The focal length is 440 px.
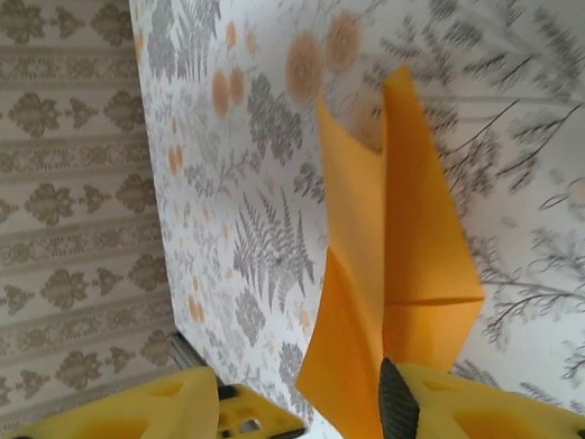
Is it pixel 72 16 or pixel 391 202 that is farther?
pixel 72 16

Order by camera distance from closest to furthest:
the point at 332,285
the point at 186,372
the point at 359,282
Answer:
the point at 186,372
the point at 359,282
the point at 332,285

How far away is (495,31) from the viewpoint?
14.8 centimetres

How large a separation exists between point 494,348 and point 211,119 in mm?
328

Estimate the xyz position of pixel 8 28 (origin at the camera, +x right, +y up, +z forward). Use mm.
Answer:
(-428, 287, 655)

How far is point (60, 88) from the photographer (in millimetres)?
692

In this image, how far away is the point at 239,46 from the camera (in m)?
0.34

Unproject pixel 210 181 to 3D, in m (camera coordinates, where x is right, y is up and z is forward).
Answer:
(-0.084, 0.039, 0.451)

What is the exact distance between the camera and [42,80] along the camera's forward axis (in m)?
0.68

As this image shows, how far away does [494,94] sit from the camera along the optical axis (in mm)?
152

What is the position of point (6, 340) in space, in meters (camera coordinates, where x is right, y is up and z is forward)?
(-0.450, -0.190, 0.686)

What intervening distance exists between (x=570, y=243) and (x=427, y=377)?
0.09 metres

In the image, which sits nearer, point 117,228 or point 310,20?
point 310,20

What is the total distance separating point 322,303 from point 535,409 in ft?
0.60

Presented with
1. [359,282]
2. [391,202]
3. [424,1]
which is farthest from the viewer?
[359,282]

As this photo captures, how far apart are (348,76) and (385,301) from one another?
0.11 metres

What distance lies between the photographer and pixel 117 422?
70mm

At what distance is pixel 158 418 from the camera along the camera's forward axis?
6.8 cm

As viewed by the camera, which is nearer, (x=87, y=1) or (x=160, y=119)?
(x=160, y=119)

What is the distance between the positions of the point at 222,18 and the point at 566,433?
1.203ft

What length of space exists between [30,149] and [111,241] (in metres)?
0.19

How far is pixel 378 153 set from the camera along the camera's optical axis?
209 millimetres

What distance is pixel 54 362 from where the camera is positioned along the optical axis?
2.364ft
